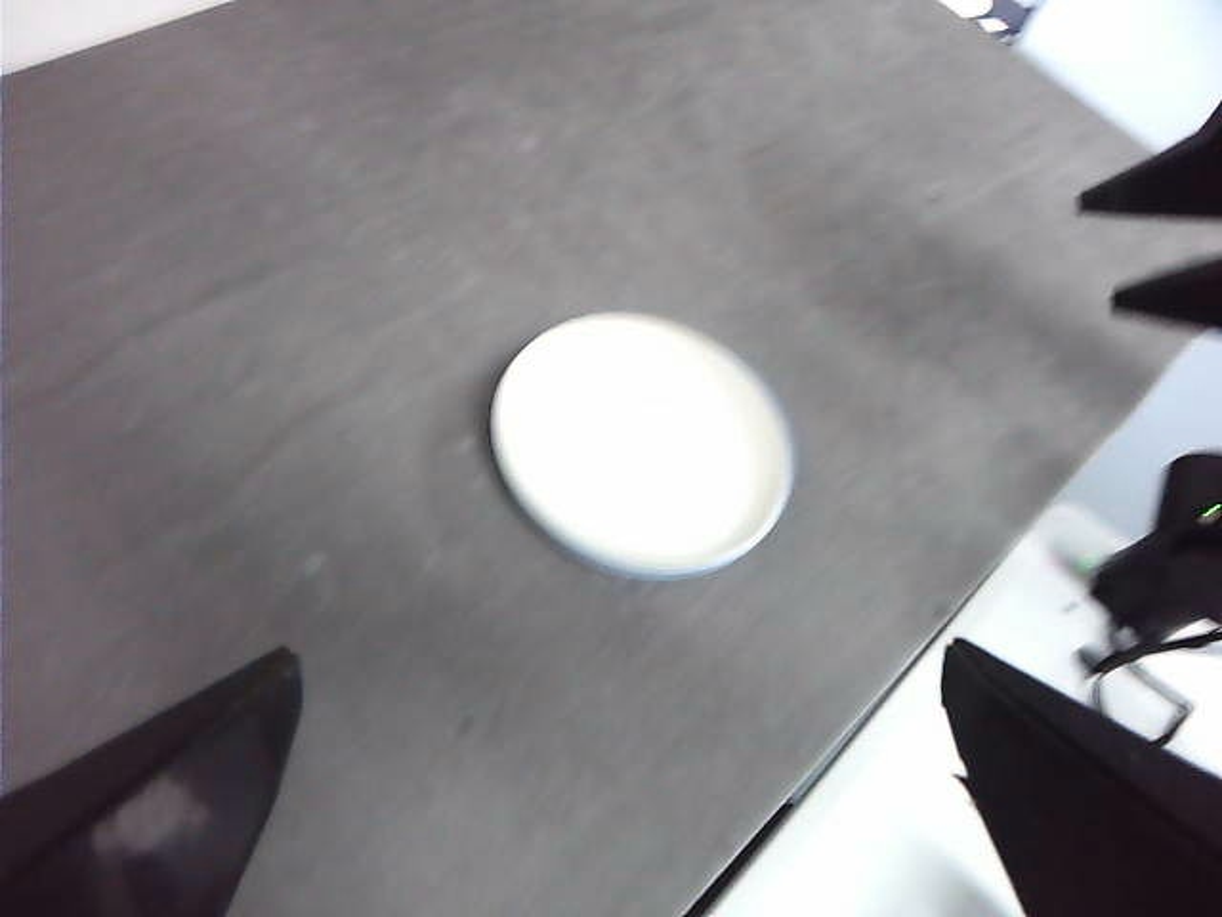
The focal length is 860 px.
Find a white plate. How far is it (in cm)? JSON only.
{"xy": [642, 444], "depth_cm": 59.8}
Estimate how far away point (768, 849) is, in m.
0.493
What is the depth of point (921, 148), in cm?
83.7
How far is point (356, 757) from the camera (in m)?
0.478
